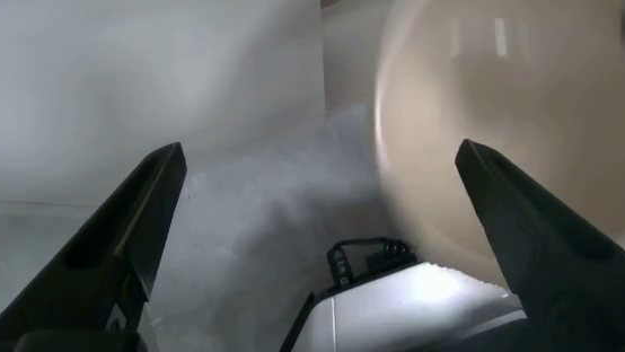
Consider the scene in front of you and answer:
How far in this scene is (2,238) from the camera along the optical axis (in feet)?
1.408

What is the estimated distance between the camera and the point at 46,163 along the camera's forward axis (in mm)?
349

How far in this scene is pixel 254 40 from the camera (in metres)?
0.283

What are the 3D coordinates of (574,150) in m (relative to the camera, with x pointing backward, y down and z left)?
(-0.171, -0.011, -0.118)

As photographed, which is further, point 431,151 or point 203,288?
point 203,288

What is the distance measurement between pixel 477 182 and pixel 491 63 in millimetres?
77

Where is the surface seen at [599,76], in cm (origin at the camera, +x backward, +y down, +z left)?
(-15.3, -4.0, -11.6)

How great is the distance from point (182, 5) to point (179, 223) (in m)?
0.567

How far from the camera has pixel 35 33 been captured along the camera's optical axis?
0.186m

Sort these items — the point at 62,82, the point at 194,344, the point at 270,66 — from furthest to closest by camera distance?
the point at 194,344 → the point at 270,66 → the point at 62,82

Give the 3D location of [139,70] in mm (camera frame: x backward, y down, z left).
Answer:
(-259, -76, 125)

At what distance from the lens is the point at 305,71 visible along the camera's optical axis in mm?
381

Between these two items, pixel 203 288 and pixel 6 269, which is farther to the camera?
pixel 203 288

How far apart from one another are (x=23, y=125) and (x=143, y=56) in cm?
11.5

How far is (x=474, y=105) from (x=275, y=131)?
397 mm

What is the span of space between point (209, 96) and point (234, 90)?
0.025 metres

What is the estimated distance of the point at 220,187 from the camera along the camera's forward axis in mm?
716

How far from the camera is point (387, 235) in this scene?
2.334ft

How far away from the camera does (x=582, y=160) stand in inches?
6.68

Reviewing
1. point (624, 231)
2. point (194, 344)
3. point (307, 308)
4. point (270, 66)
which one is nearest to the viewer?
point (624, 231)

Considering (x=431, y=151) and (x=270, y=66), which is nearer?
(x=431, y=151)

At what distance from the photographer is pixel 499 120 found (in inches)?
7.16

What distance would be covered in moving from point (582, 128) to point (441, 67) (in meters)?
0.067
